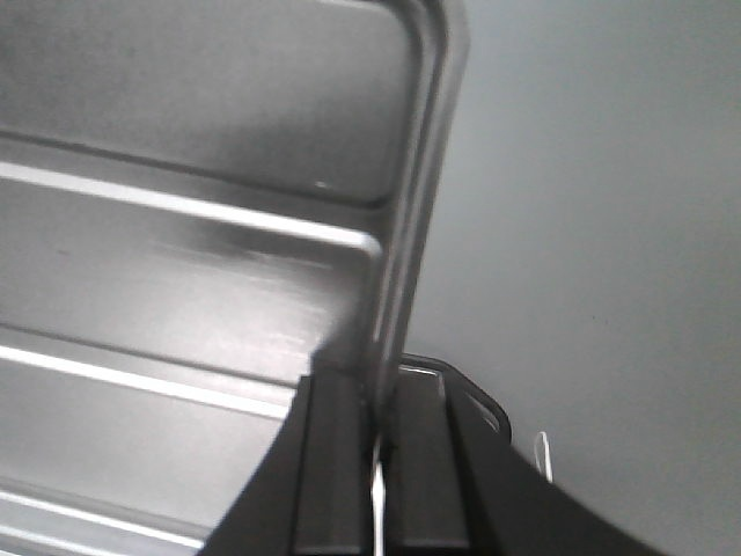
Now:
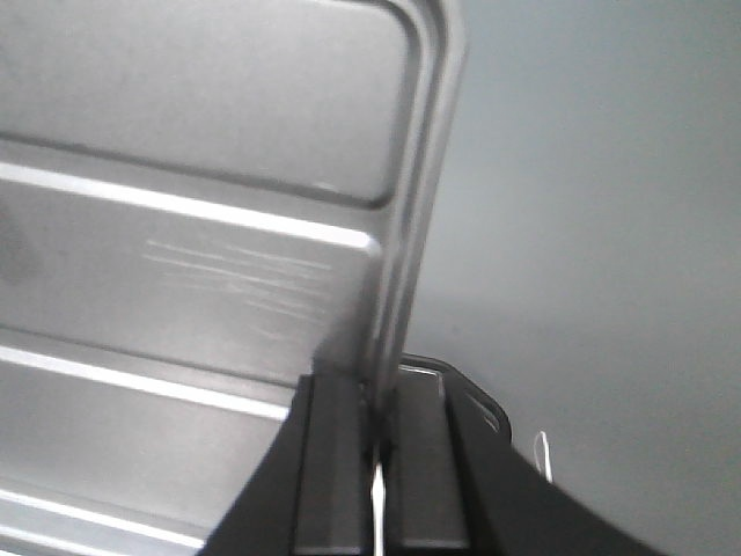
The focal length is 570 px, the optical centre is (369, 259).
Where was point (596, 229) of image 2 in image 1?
[597, 230]
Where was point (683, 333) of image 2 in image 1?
[684, 333]
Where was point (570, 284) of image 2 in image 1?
[570, 284]
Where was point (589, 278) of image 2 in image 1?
[590, 278]
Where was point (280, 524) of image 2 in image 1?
on the gripper
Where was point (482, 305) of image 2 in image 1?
[482, 305]
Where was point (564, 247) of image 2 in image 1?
[564, 247]
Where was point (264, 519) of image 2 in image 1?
on the gripper
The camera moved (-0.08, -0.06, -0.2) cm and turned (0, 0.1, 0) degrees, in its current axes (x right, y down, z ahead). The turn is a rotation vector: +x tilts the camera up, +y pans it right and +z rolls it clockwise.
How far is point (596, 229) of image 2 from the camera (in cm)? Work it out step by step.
Match in image 1: (597, 230)
Lens distortion: small
Without the rotation = (597, 230) rotated by (0, -0.1, 0) degrees = (596, 230)
Parallax in y = 230 - 229 = 1 px, too small to triangulate
Estimated depth ~ 89.7 cm
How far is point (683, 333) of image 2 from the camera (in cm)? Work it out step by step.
Match in image 1: (684, 333)
Lens distortion: small
Without the rotation = (684, 333) rotated by (0, -0.1, 0) degrees = (683, 333)
Parallax in x = 683 - 683 = 0 px, too small to triangulate
Estimated depth ~ 93.9 cm
